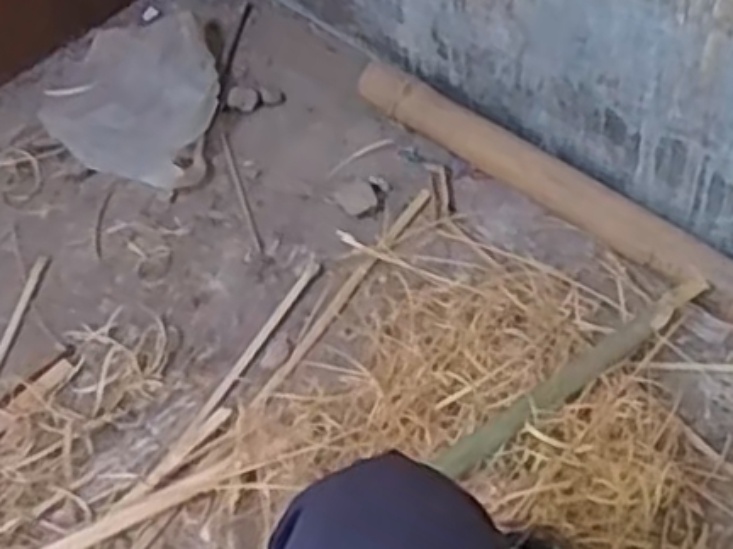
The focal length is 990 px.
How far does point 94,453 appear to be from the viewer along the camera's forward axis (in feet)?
3.829

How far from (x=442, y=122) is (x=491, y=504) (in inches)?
22.00

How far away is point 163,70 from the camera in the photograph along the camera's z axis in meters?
1.508

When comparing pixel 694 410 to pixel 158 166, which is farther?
pixel 158 166

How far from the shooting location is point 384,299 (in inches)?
47.43

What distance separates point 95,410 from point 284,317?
240mm

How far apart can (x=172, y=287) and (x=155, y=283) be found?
2.5 cm

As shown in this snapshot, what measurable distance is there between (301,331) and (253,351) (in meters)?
0.062

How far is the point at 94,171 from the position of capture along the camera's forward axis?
144.3cm

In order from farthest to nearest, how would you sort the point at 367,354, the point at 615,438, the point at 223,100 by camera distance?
the point at 223,100
the point at 367,354
the point at 615,438

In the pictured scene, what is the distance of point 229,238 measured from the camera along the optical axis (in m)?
1.347

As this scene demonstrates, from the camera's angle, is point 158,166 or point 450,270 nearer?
point 450,270

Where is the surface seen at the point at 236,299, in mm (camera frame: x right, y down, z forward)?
(-162, 29, 1277)

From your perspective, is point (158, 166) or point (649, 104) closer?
point (649, 104)

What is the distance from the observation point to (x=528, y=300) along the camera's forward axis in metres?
1.134

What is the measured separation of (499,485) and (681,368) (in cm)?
25.4

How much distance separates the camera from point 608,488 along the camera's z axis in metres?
1.005

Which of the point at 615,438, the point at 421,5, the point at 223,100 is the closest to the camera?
the point at 615,438

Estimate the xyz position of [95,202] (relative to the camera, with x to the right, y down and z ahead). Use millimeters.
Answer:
(-378, -103, 1419)

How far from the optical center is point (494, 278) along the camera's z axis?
114.8 centimetres

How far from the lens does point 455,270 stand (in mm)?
1261

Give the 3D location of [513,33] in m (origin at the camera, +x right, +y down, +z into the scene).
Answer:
(0.186, -0.306, 1.222)

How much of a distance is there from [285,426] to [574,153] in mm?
528
